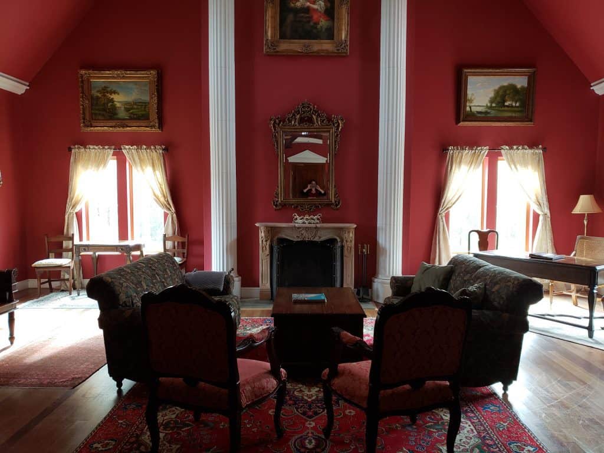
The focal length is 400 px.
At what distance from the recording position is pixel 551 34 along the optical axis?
21.9 ft

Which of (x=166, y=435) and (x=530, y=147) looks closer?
(x=166, y=435)

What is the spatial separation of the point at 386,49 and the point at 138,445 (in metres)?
6.08

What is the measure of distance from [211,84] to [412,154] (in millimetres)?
3439

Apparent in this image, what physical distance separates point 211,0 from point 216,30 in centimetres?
46

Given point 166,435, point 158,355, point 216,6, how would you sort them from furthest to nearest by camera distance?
point 216,6 > point 166,435 > point 158,355

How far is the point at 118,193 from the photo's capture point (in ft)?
23.7

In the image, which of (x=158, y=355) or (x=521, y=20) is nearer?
(x=158, y=355)

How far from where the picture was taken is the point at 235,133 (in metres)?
6.47

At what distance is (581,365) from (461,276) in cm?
144

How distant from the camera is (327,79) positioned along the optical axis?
6.48 m

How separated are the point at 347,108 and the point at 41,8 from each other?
192 inches

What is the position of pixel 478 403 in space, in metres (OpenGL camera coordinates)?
(1.41, -1.41, -3.18)

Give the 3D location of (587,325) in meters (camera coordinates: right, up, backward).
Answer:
(3.65, -1.26, -5.11)

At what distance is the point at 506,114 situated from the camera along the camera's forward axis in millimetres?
6805

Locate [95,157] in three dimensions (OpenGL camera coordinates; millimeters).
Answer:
(-3615, 1202, -6992)

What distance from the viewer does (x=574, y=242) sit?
6926 mm

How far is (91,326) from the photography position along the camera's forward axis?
16.7 feet

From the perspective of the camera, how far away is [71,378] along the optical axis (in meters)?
3.61

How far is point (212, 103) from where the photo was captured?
20.6 ft

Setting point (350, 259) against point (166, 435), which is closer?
point (166, 435)

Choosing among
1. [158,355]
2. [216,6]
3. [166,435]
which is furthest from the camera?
[216,6]

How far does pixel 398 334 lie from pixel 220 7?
5927 millimetres
